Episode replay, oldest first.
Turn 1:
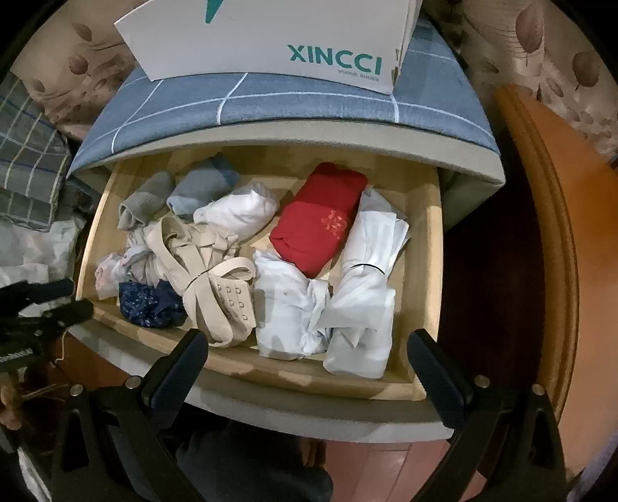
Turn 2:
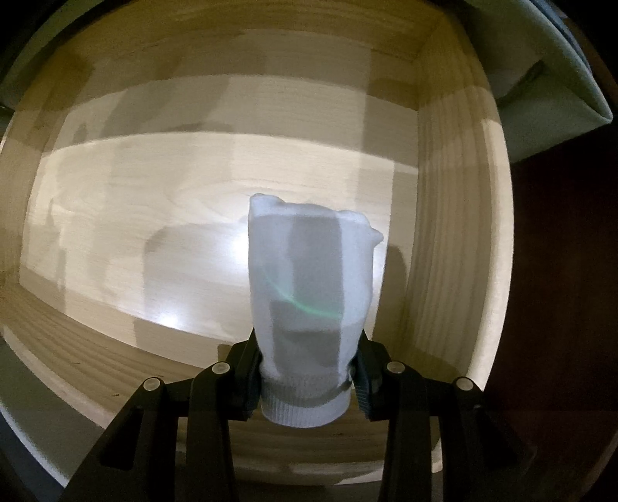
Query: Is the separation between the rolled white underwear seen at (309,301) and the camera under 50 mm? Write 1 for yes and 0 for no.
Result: 0
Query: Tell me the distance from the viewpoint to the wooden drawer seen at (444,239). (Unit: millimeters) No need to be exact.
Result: 104 mm
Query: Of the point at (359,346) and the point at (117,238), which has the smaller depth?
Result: the point at (359,346)
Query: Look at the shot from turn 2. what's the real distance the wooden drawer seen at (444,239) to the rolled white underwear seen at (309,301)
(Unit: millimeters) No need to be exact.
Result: 75 mm
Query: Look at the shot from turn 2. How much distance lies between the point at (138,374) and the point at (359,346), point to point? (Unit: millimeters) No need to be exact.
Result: 135 mm
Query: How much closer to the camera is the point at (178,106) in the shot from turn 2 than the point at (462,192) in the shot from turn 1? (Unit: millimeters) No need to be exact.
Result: 31 mm
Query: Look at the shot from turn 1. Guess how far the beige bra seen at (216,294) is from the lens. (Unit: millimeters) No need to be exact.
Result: 182 mm
